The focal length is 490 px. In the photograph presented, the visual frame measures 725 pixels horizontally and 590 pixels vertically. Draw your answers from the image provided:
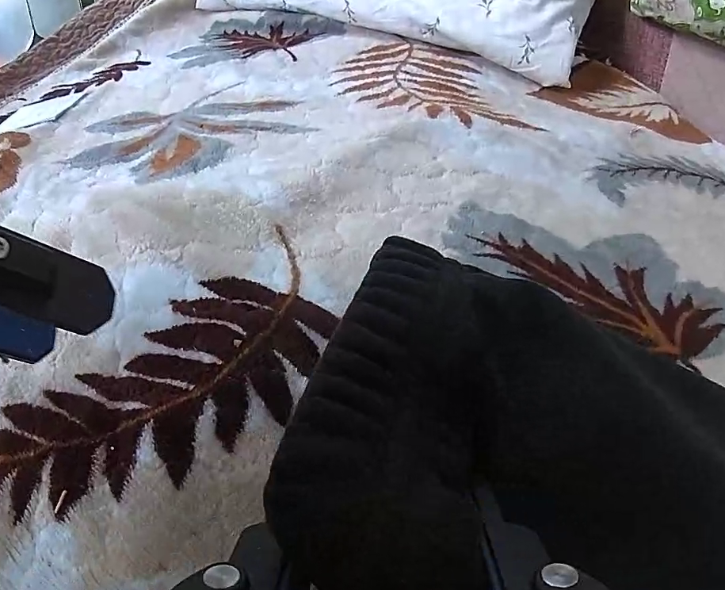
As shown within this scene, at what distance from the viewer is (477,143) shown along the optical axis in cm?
27.2

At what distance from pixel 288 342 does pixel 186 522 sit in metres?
0.067

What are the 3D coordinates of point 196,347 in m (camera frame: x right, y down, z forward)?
(-0.056, 0.017, 0.156)

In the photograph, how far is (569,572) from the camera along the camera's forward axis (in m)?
0.070

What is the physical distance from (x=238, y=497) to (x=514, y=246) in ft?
0.501

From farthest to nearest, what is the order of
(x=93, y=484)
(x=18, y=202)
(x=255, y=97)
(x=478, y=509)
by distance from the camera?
(x=255, y=97)
(x=18, y=202)
(x=93, y=484)
(x=478, y=509)

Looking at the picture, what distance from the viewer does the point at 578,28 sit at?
0.337 metres

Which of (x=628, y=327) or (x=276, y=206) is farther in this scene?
(x=276, y=206)

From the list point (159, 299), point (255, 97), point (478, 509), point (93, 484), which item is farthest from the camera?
point (255, 97)

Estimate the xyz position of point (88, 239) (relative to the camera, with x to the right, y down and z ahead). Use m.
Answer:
(-0.121, -0.028, 0.192)

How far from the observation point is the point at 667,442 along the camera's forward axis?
0.111 metres

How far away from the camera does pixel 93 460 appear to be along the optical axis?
125 millimetres

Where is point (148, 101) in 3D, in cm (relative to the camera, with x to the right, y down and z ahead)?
(-16.2, -15.1, 32.6)

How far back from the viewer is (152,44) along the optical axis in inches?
17.34

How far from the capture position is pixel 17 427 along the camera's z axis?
129 mm

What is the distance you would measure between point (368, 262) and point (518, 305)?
0.071 metres

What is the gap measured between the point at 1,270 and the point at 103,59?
0.459 metres

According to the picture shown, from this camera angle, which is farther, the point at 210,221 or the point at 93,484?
the point at 210,221

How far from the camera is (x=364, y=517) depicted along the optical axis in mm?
90

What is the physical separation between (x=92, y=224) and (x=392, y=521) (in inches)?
7.41

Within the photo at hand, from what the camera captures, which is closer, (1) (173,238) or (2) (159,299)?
(2) (159,299)

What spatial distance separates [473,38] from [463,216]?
216 mm

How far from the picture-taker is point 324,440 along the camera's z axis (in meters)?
0.102
